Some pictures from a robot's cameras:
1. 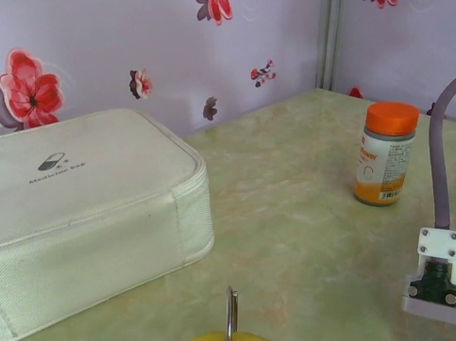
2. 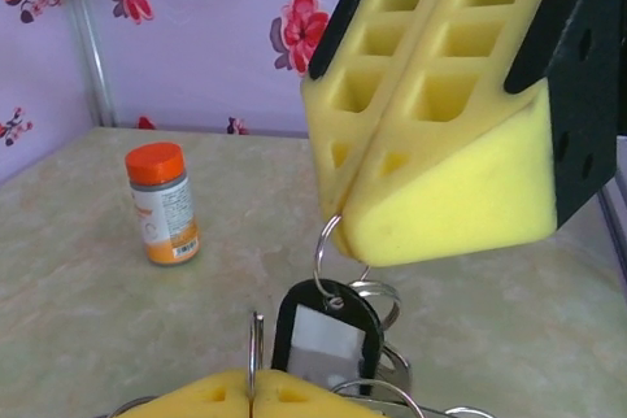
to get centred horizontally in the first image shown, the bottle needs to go left.
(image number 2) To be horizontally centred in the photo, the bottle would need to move right.
